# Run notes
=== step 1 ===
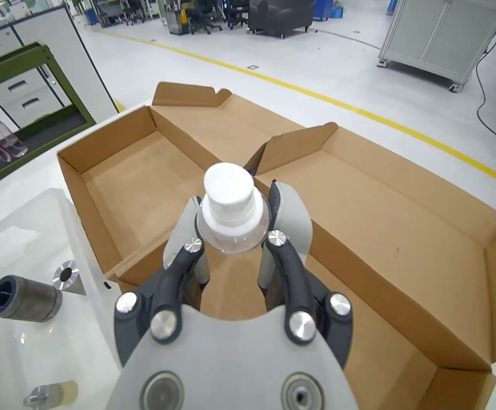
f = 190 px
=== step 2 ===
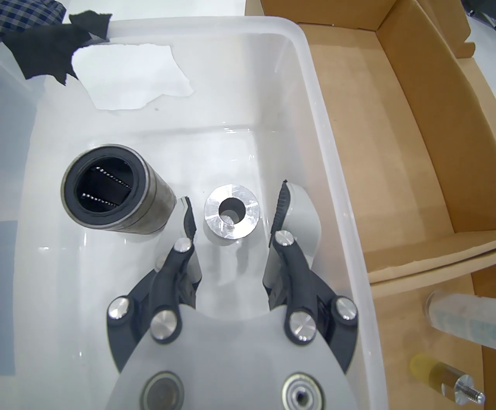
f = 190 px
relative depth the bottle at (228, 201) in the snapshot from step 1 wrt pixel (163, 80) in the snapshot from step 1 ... -209.1 centimeters
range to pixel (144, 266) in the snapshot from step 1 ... 22.4 centimeters
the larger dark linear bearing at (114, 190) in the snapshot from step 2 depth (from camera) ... 14.2 centimeters
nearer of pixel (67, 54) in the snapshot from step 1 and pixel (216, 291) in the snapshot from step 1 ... Pixel (216, 291) in the snapshot from step 1
